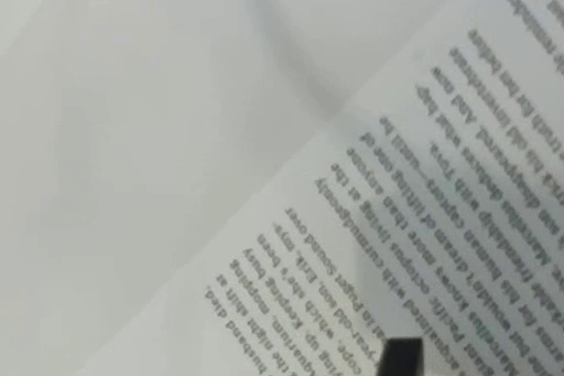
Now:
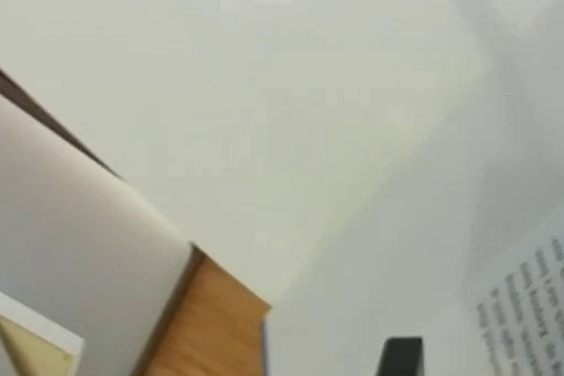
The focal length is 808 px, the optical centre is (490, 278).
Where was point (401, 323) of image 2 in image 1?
out of view
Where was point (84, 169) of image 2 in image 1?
out of view
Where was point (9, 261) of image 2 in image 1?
out of view
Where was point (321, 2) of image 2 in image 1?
out of view
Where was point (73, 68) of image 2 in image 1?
out of view
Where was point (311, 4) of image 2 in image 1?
out of view
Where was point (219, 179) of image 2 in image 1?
out of view
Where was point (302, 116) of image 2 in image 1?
out of view
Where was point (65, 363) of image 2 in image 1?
out of view
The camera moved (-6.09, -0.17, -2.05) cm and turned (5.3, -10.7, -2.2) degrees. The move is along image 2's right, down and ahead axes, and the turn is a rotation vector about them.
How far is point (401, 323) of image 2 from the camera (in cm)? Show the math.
In image 1: out of view, so can't triangulate
Depth by eye ≈ 23.7 cm
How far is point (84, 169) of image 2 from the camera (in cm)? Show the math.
In image 1: out of view, so can't triangulate
Depth by eye ≈ 31.4 cm
